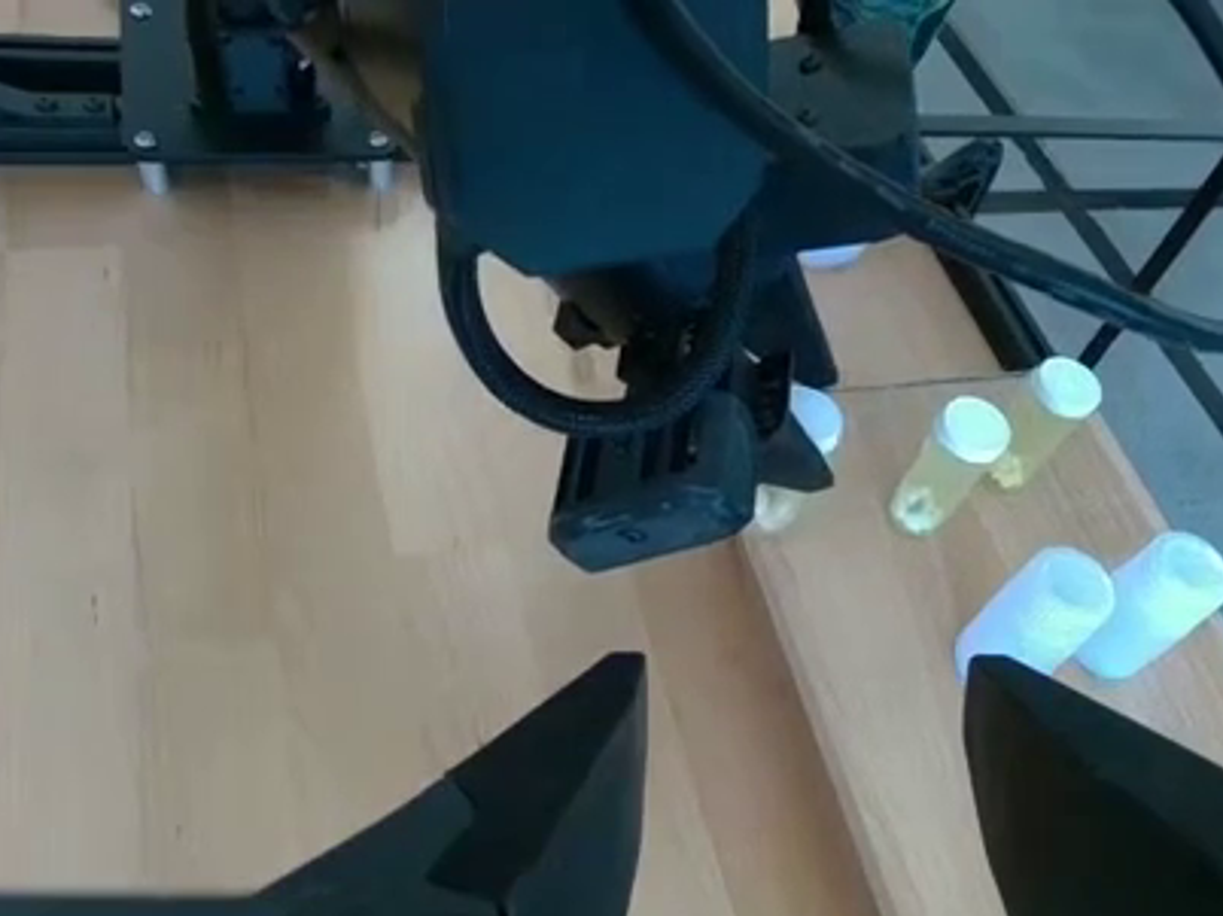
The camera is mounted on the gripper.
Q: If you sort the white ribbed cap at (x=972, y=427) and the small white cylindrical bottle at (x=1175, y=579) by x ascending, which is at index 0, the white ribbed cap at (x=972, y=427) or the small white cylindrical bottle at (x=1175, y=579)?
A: the white ribbed cap
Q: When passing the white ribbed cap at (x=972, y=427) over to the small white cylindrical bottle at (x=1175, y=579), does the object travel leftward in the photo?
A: no
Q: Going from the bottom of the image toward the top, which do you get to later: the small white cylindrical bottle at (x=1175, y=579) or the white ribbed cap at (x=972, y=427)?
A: the white ribbed cap
